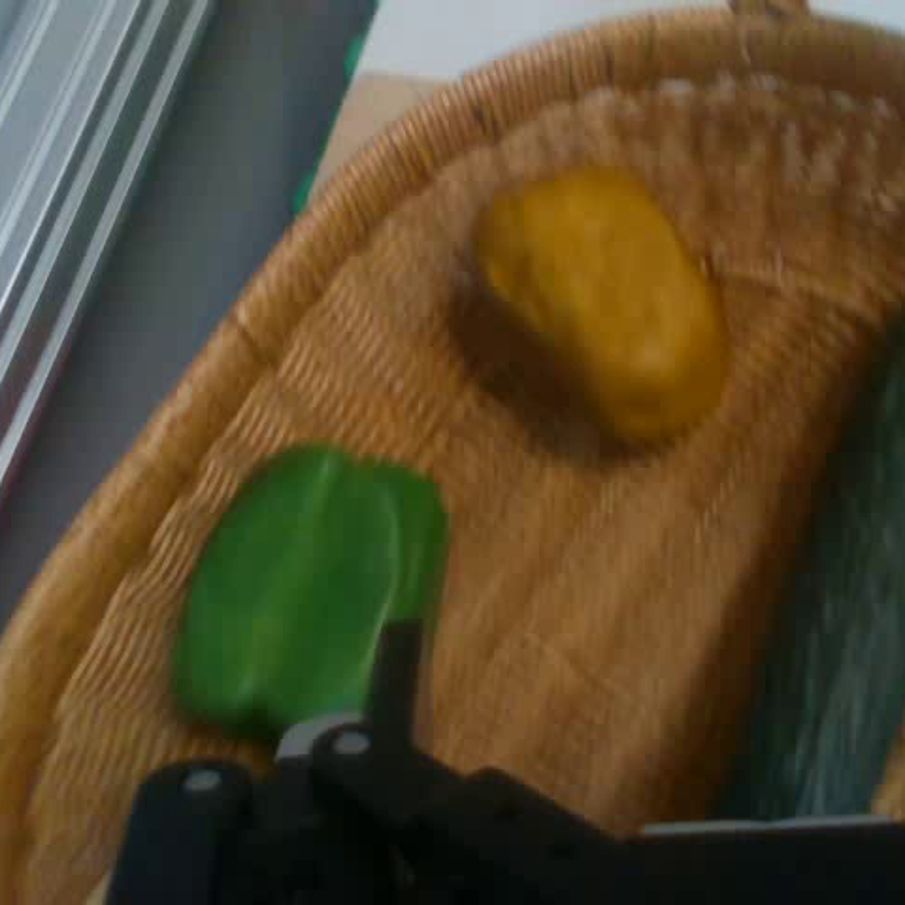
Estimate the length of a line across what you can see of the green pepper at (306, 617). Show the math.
Physical size: about 7.8 cm
Endpoints: (276, 735), (348, 454)
Apparent size = sqrt((348 - 276)^2 + (735 - 454)^2) = 290 px
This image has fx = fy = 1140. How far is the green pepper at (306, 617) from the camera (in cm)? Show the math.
Depth = focal length * physical size / apparent size = 1140 * 7.8 / 290 = 30.7 cm
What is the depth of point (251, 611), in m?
0.302
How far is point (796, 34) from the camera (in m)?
0.322
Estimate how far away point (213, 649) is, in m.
0.301
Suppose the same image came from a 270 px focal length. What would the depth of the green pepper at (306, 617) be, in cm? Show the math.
Depth = focal length * physical size / apparent size = 270 * 7.8 / 290 = 7.3 cm
